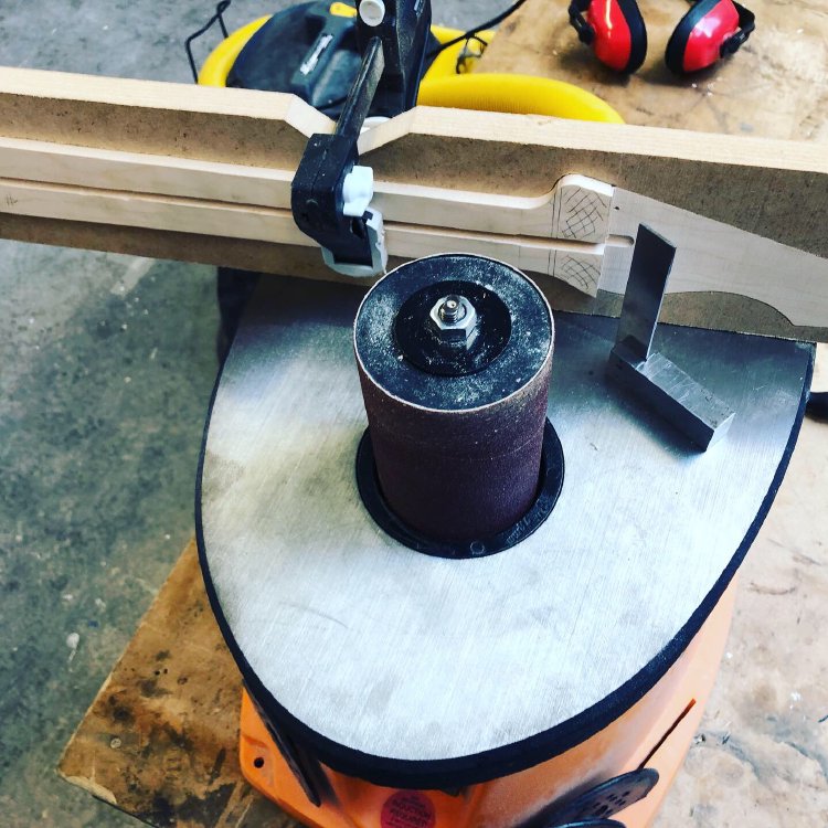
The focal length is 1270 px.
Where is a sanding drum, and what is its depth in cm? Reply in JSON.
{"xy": [456, 403], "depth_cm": 46.7}
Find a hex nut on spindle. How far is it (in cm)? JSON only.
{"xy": [454, 320], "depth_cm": 47.8}
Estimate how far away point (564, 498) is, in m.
0.57
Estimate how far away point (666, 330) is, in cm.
62.0
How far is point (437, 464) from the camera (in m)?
0.49
